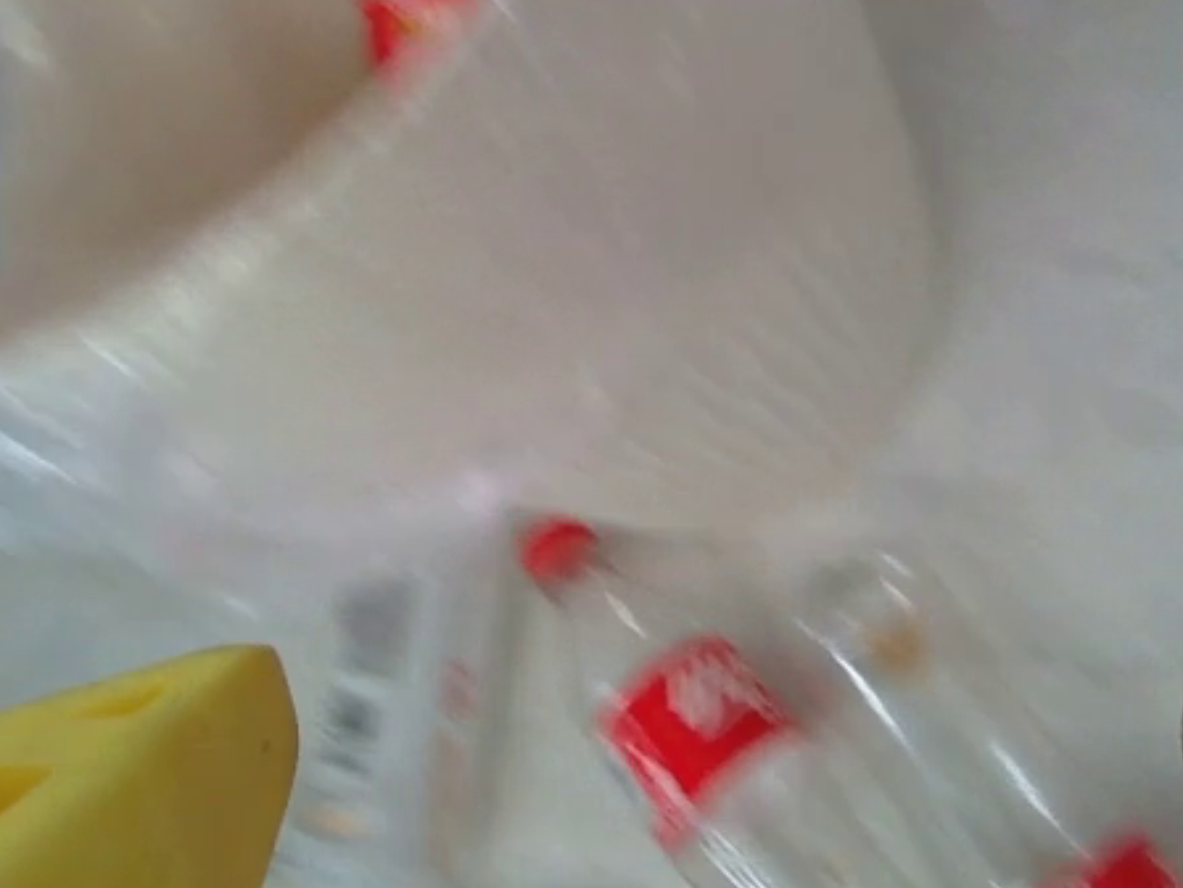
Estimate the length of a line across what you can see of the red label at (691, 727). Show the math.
Physical size: about 5.4 cm
Edge pixels: (636, 783), (750, 669)
Size in pixels = sqrt((750 - 636)^2 + (783 - 669)^2) = 161 px
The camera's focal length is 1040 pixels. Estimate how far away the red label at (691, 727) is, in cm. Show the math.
Depth = focal length * physical size / size in pixels = 1040 * 5.4 / 161 = 34.9 cm
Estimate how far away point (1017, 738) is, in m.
0.36
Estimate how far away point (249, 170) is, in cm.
35.1
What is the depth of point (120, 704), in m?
0.08
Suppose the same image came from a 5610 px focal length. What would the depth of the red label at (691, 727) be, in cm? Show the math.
Depth = focal length * physical size / size in pixels = 5610 * 5.4 / 161 = 188.2 cm
